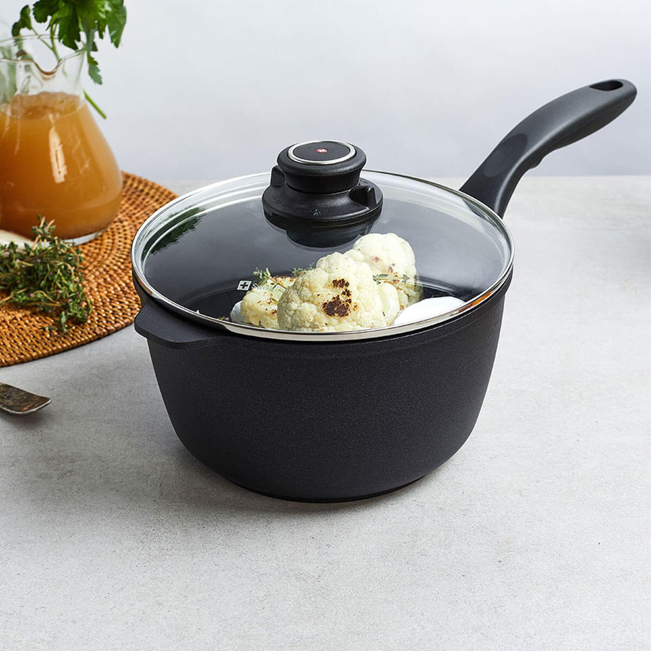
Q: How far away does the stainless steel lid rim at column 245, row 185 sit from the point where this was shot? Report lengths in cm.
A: 73
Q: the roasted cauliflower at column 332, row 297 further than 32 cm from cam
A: yes
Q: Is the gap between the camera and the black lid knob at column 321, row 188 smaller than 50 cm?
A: no
